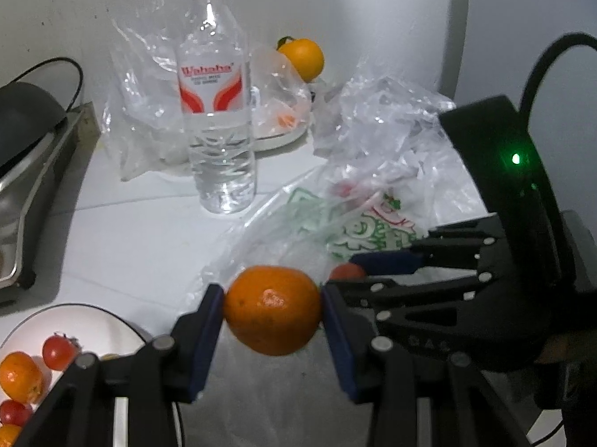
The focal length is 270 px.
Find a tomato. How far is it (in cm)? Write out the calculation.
Pixel: (346, 271)
Edges: (331, 272), (363, 270)
Apparent size = sqrt((363 - 331)^2 + (272 - 270)^2) = 32 px
Actual size: about 2.4 cm
Distance from the camera = focal length * actual size / apparent size = 270 * 2.4 / 32 = 20.2 cm
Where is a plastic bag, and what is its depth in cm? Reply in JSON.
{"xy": [343, 222], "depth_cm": 23.8}
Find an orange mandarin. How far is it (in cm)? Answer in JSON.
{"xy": [272, 309], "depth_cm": 10.2}
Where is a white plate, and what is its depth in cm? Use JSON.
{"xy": [95, 320], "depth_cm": 15.5}
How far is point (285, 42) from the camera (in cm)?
45.4
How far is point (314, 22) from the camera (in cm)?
47.9
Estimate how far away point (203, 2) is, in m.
0.159
